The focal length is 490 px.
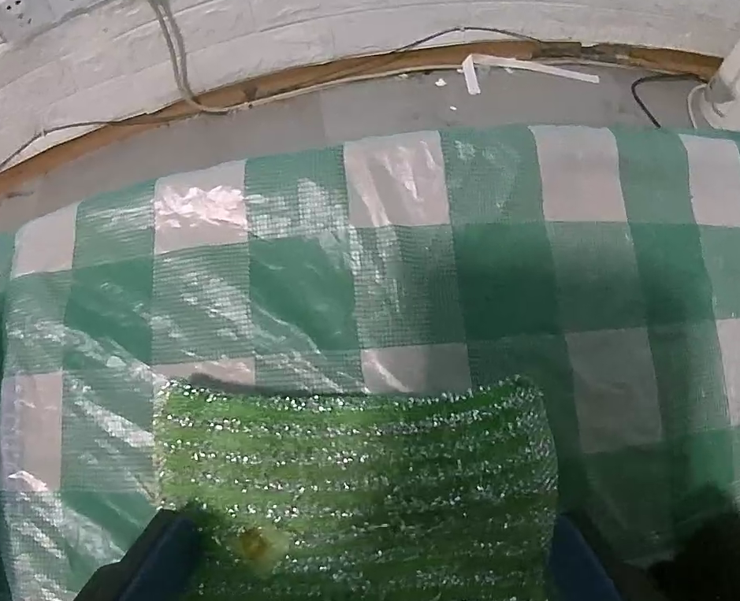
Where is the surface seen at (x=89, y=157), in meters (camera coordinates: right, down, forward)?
(-0.455, -0.254, 0.678)

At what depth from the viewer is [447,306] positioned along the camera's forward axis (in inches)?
5.21

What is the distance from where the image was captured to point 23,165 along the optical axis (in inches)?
25.96

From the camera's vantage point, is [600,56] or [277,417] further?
[600,56]

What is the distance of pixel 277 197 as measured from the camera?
13.7cm

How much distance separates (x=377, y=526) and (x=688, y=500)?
9.7 centimetres

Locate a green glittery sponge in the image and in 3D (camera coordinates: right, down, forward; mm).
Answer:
(366, 526), at (-1, 52, 103)

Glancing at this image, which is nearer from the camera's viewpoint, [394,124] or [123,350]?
[123,350]

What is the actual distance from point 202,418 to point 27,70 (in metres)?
0.712

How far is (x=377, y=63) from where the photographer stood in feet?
2.195

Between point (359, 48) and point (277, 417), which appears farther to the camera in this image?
point (359, 48)

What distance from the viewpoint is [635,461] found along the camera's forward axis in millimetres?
120

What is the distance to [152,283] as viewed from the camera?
13.2 cm

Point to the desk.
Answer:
(611, 260)

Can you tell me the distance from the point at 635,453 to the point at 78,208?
191 mm

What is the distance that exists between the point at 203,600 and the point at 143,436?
4.7cm

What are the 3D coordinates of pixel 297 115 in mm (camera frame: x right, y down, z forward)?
(-104, -273, 665)

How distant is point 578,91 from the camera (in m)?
0.663

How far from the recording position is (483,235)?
0.447 feet
